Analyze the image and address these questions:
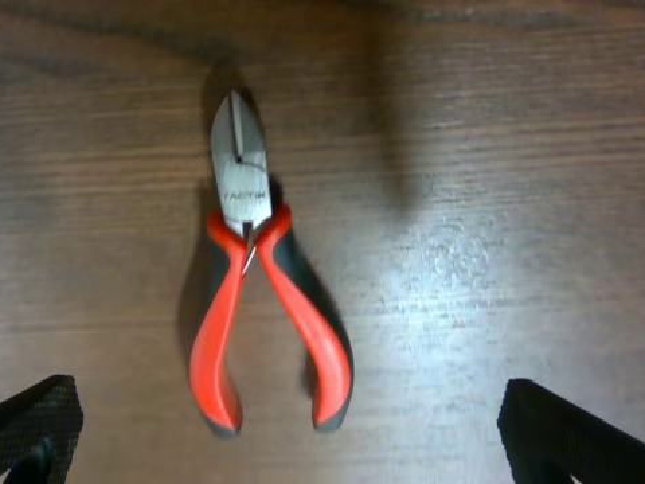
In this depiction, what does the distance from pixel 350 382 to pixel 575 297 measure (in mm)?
74

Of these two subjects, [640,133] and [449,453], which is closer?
[640,133]

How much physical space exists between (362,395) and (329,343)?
0.041 metres

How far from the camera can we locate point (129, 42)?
0.094 m

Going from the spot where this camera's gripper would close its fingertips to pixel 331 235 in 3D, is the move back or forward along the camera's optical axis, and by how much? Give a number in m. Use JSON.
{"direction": "forward", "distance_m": 0.028}

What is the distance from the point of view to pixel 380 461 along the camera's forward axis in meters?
0.175

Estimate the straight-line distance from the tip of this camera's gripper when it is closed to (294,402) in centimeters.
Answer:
6.4

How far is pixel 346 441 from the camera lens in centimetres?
16.7

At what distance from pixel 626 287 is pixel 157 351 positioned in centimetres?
14.8

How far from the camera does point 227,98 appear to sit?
97 mm

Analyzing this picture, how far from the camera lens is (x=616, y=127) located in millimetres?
113

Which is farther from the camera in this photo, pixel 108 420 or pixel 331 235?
pixel 108 420

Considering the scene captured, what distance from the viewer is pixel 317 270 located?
127 millimetres

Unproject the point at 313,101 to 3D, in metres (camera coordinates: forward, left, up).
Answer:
(0.104, 0.002, 0.033)

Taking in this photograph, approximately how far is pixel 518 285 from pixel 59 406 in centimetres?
12.5

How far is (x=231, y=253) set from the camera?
0.355 feet

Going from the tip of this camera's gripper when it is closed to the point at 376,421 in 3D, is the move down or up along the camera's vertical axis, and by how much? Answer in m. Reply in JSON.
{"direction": "down", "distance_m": 0.032}

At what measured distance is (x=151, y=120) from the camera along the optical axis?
10.3cm

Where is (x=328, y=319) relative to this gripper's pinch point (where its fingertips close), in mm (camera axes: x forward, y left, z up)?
(42, -9, 10)

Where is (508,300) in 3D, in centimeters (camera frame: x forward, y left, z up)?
(13.8, -5.7, -1.8)

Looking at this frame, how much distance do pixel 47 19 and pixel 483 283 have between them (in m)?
0.131

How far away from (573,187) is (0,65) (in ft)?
0.476

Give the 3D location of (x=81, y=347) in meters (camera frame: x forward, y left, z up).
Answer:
(0.136, 0.079, -0.034)

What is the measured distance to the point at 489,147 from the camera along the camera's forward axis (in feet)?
0.371

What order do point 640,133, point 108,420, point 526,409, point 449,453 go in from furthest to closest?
point 449,453
point 108,420
point 640,133
point 526,409

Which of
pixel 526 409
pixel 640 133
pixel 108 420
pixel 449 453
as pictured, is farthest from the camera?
pixel 449 453

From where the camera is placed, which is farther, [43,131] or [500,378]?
[500,378]
